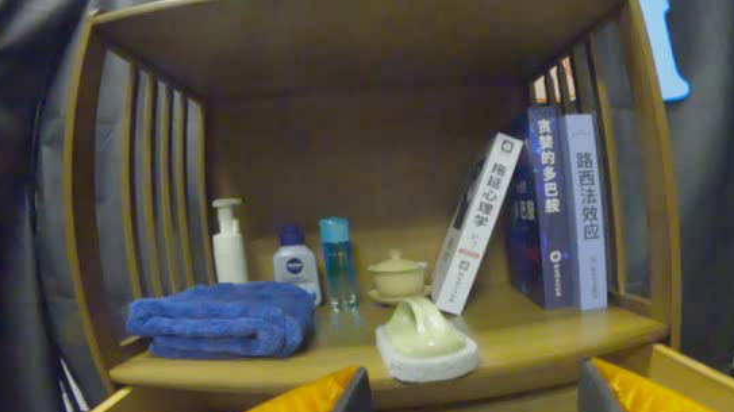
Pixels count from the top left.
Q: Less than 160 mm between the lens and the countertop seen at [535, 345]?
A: no
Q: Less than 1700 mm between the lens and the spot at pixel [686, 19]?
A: yes
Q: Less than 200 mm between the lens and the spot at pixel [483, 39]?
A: no
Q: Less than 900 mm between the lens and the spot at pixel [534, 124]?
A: yes
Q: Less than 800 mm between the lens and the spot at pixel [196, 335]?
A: yes
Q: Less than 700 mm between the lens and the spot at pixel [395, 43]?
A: yes
